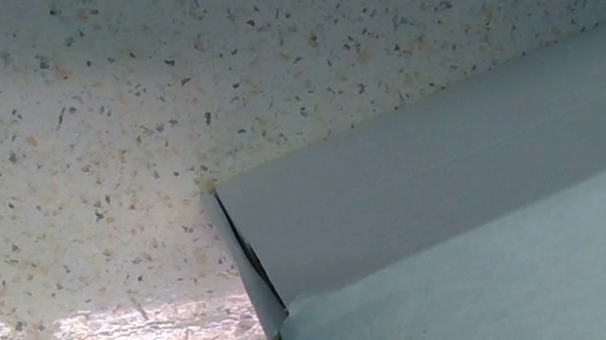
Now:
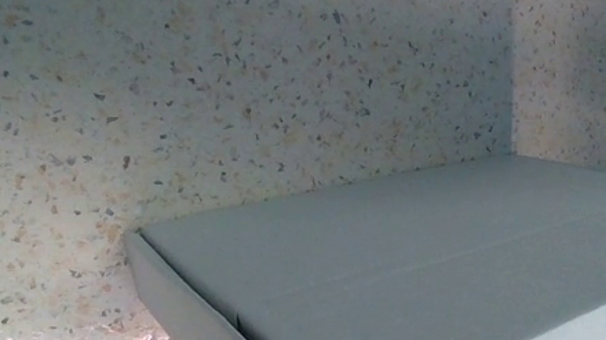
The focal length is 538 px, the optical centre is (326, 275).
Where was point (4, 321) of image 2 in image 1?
[140, 278]
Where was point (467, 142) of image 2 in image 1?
[586, 7]
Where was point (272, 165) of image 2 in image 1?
[351, 89]
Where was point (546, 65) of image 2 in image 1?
out of view
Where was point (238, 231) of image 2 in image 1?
[313, 162]
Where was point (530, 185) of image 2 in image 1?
out of view
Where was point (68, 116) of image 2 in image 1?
[147, 87]
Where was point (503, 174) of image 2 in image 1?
out of view
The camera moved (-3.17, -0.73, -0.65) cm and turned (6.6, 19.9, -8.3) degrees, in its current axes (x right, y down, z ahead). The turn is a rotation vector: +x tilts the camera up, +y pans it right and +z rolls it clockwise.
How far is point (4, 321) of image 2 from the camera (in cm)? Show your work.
Match in image 1: (140, 278)
Lens distortion: small
Corrected for the turn = (140, 278) rotated by (-6.6, -19.9, 8.3) degrees = (-113, 299)
Shift in x = -113 − 4 = -117 px
Pixels from centre = -113 − 326 = -439 px
Depth = (focal length × move right − pixels from centre × move ahead) / shift = (538 × (-3.17) − (-439) × (-0.65)) / (-117) = (-1705.46 − 285.35) / (-117) = -1990.81 / (-117) = 17.0 cm
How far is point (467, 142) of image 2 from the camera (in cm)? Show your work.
Match in image 1: (586, 7)
Lens distortion: small
Corrected for the turn = (586, 7) rotated by (-6.6, -19.9, 8.3) degrees = (402, 125)
Shift in x = 402 − 467 = -65 px
Pixels from centre = 402 − 326 = 76 px
Depth = (focal length × move right − pixels from centre × move ahead) / shift = (538 × (-3.17) − 76 × (-0.65)) / (-65) = (-1705.46 − (-49.4)) / (-65) = -1656.06 / (-65) = 25.5 cm
